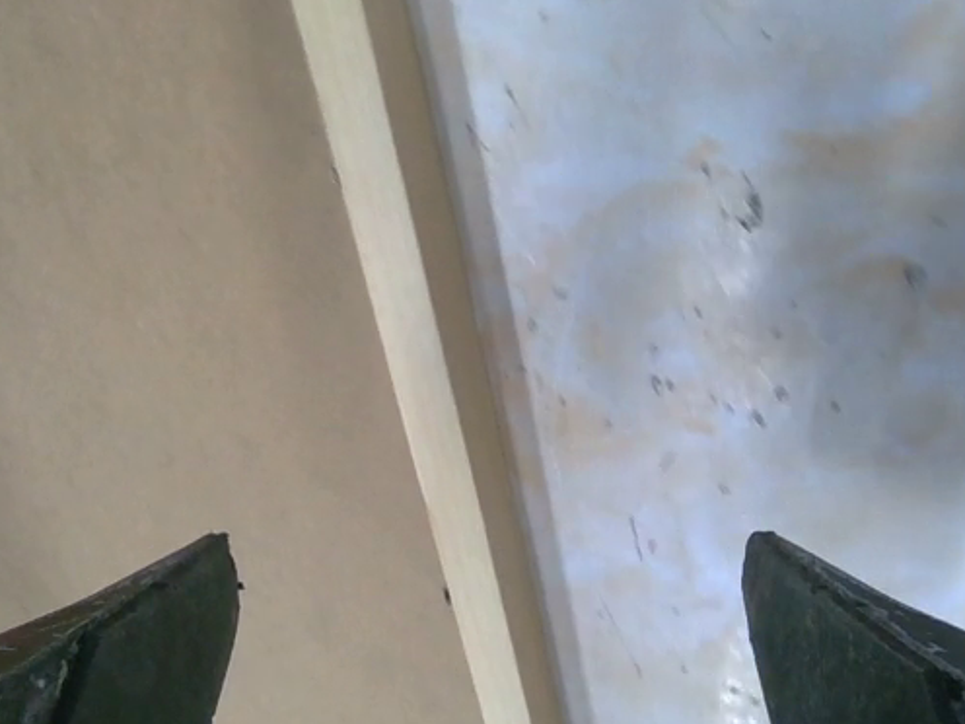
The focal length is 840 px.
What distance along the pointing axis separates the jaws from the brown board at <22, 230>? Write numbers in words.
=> eleven centimetres
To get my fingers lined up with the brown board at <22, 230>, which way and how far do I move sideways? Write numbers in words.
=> thirteen centimetres to the left
